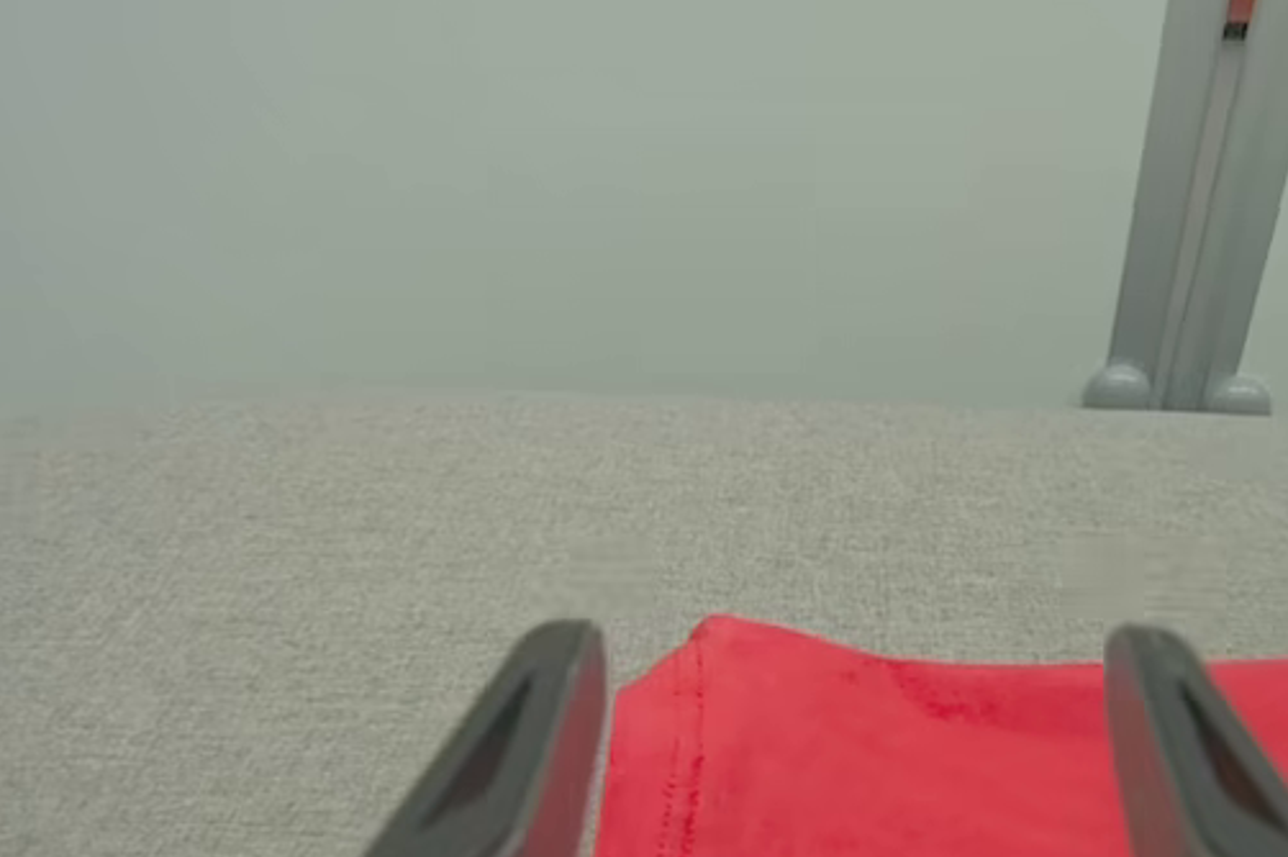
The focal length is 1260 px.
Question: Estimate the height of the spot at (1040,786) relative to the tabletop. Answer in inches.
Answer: 0.0

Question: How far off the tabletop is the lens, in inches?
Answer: 7.8

